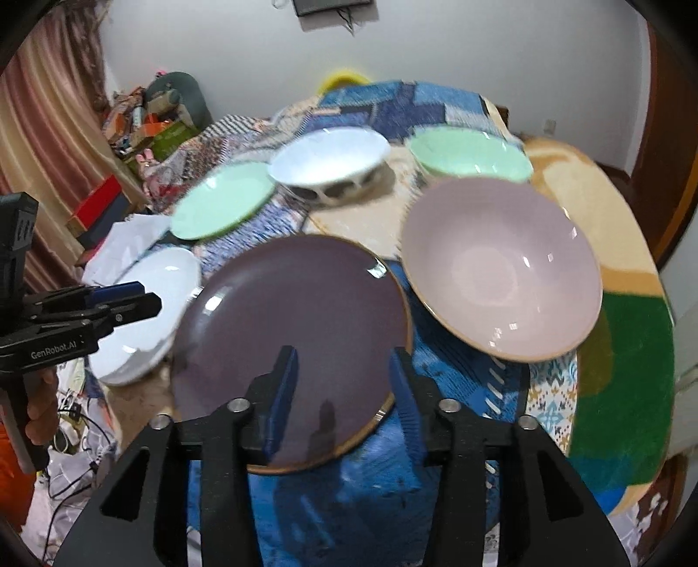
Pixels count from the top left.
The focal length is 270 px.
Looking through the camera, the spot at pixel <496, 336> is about 0.161 metres away.
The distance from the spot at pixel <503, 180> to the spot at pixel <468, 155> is 0.137 metres.
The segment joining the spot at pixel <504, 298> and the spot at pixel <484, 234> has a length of 0.061 metres.
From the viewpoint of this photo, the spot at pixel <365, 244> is 0.236 metres away.
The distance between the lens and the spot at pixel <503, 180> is 0.189 metres.
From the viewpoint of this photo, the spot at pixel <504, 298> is 0.185 metres away.
